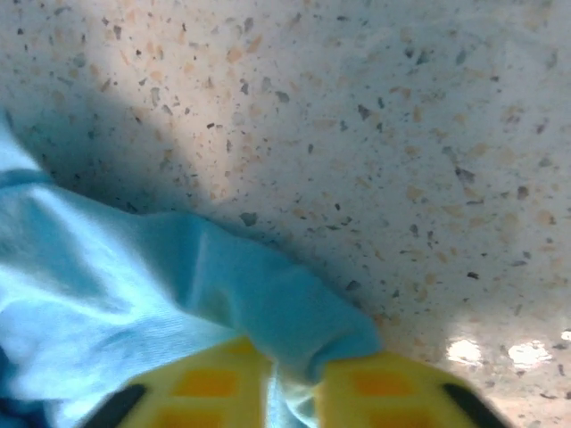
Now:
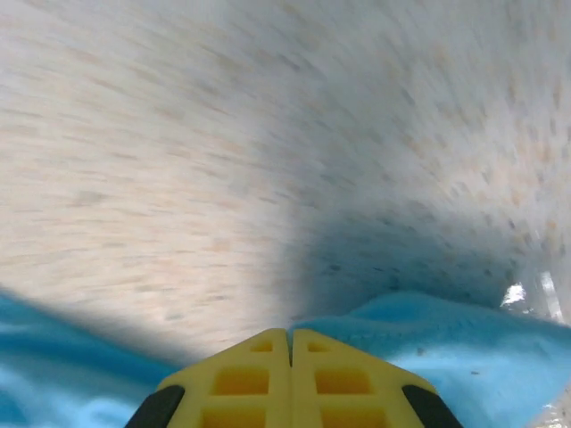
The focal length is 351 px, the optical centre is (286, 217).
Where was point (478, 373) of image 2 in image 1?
out of view
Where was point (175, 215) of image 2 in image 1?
out of view
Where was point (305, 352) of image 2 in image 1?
on the gripper
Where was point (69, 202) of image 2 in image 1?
out of view
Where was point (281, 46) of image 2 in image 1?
out of view
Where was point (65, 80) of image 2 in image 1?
out of view
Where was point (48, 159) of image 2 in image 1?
out of view
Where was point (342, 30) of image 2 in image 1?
out of view
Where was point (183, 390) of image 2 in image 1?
on the gripper
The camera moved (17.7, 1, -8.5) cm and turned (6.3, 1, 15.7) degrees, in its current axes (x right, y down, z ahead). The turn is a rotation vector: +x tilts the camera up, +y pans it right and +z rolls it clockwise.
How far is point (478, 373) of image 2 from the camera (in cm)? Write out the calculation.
Same point in image 1: out of view, so can't triangulate
Depth ≈ 10.8 cm
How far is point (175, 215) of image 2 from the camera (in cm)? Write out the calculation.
Same point in image 1: out of view, so can't triangulate
Depth ≈ 13.8 cm
